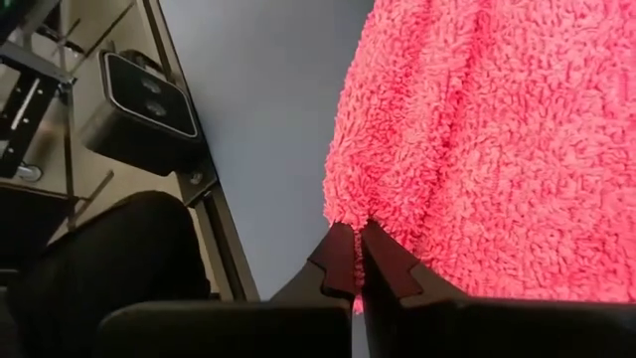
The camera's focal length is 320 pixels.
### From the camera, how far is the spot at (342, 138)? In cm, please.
The range from the camera to the spot at (342, 138) is 11.3 cm.

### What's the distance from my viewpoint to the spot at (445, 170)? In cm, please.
The spot at (445, 170) appears at a camera distance of 11.2 cm.

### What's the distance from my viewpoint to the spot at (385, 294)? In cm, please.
The distance between the camera and the spot at (385, 294) comes out to 6.7 cm.

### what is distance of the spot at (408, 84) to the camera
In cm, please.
The spot at (408, 84) has a depth from the camera of 11.8 cm.

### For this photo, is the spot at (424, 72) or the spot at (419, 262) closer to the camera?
Of the spot at (419, 262) and the spot at (424, 72), the one nearer the lens is the spot at (419, 262).

